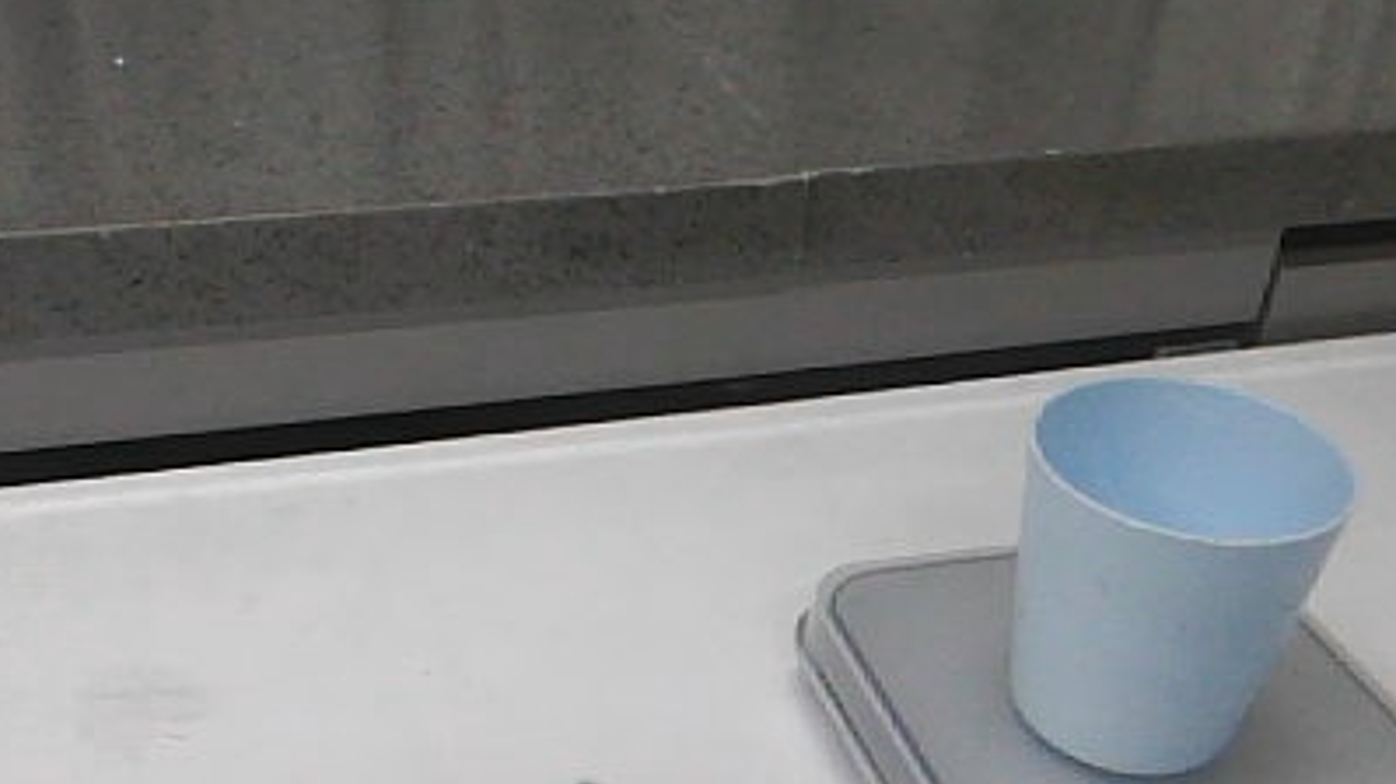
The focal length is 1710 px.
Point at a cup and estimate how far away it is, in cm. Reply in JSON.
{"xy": [1184, 498], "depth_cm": 45.3}
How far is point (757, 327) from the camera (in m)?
0.658
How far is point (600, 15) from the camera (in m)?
0.750
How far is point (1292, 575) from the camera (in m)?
0.398
